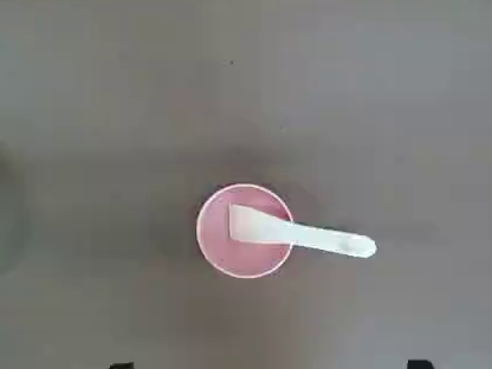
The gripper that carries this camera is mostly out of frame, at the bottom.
Exercise: find the lateral displacement from the fingertips to the pink bowl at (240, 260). -> 7.0 cm to the left
Compute the distance along the gripper's forward axis from the finger tips to the pink bowl. -> about 42.8 cm
